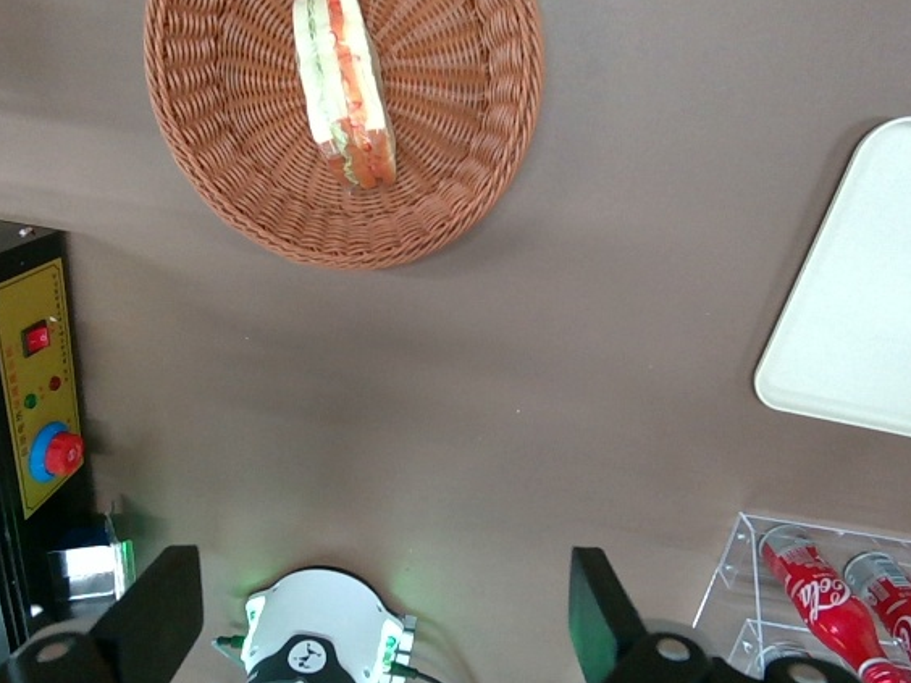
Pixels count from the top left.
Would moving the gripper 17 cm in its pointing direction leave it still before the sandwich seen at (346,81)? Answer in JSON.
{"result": true}
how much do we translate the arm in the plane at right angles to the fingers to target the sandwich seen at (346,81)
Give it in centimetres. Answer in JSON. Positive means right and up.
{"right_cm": -4.8, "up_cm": 19.2}
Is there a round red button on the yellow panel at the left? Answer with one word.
Yes
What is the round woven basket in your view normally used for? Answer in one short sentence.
It is normally used for holding or serving food and other small items.
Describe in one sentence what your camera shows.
A grey-brown surface holds a woven basket with a wrapped sandwich, a white tray, a clear container of red Coca-Cola bottles and a black machine with a yellow control panel, with dark gripper fingers and a white device at the bottom edge.
